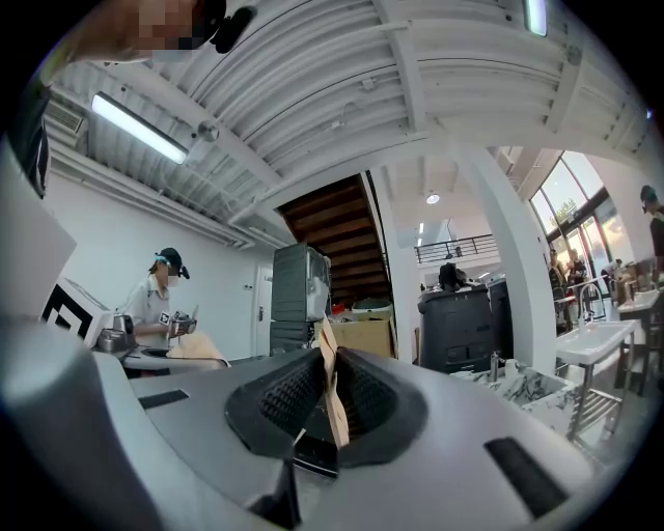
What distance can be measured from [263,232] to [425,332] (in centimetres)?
254.2

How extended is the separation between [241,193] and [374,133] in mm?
1848

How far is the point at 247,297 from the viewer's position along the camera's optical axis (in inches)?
111.78

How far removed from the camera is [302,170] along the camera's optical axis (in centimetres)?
155.8

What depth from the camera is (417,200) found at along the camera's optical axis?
18.435ft

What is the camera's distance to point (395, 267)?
44.49 inches

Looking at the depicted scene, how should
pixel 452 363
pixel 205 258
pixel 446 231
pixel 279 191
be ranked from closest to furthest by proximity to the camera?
pixel 452 363 → pixel 279 191 → pixel 205 258 → pixel 446 231

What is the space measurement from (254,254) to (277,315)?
207.3 centimetres

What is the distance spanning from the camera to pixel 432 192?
5.18m

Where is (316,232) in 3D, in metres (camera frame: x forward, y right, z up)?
(2.399, -0.240, 0.562)

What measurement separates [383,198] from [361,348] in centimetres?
124.2

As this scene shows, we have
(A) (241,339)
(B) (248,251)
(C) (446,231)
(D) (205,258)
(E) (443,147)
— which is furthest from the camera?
(C) (446,231)

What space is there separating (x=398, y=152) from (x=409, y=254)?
1.50m

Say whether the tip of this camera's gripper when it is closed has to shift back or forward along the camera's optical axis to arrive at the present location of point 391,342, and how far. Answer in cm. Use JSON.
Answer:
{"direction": "forward", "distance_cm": 73.8}

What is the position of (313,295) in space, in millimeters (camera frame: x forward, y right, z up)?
(1542, -184, -263)

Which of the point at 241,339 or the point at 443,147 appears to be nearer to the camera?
the point at 443,147

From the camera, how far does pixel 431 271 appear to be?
539.2 cm

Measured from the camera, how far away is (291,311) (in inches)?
58.50

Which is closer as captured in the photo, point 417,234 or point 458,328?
point 458,328

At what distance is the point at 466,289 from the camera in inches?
35.12

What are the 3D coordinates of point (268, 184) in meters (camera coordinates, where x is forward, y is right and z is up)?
(1.636, -0.754, 0.998)

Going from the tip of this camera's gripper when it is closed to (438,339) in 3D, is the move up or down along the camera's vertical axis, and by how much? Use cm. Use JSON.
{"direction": "down", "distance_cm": 46.0}

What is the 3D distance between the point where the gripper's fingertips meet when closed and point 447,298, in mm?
1235

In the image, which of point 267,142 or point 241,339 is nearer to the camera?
point 267,142

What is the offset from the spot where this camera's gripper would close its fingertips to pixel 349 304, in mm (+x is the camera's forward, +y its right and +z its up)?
(2927, 339, -652)

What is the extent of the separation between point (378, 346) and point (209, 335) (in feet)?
8.72

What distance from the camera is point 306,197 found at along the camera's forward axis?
6.676 ft
